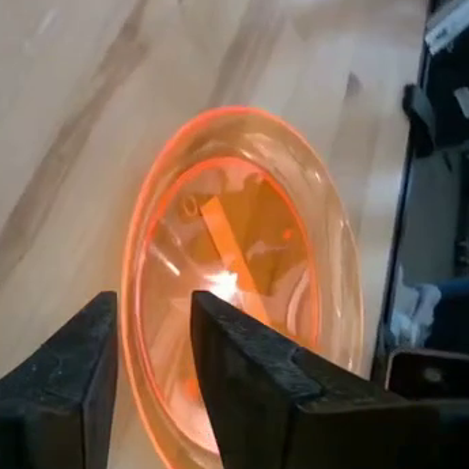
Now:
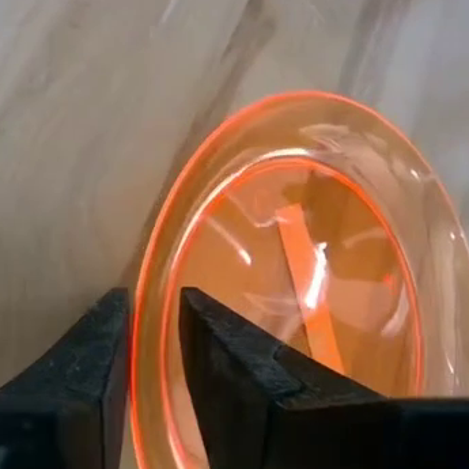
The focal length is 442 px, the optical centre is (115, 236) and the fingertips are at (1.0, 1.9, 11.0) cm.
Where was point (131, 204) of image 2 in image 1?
out of view
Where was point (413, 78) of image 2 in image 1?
[276, 110]
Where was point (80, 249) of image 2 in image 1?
out of view
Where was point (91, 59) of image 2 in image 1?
out of view
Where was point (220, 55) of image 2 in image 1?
[94, 70]
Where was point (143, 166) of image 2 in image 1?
[9, 166]
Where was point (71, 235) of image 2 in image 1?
out of view
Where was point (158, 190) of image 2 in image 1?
[23, 188]
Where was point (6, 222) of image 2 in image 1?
out of view
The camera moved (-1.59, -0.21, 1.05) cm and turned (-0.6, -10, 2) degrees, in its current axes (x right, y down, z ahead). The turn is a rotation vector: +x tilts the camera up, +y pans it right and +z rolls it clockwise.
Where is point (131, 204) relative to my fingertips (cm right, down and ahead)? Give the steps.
Same point in image 1: out of view, so can't triangulate
Depth ≈ 11.4 cm
Right of the camera = (x - centre x) × depth / focal length = (131 - 115) × 11.4 / 442 = 0.4 cm
Down from the camera = (y - centre y) × depth / focal length = (204 - 236) × 11.4 / 442 = -0.8 cm
From the fingertips = (right, down, depth) - fingertips = (0.4, -0.8, 11.4) - (1.0, 1.9, 11.0) = (-0.6, -2.7, 0.4) cm
Is that point where the fingertips would close? no
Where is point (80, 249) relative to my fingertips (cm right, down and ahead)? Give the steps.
Same point in image 1: out of view, so can't triangulate
Depth ≈ 10.7 cm
Right of the camera = (x - centre x) × depth / focal length = (80 - 115) × 10.7 / 442 = -0.8 cm
Down from the camera = (y - centre y) × depth / focal length = (249 - 236) × 10.7 / 442 = 0.3 cm
From the fingertips = (right, down, depth) - fingertips = (-0.8, 0.3, 10.7) - (1.0, 1.9, 11.0) = (-1.8, -1.6, -0.3) cm
Is that point where the fingertips would close? maybe
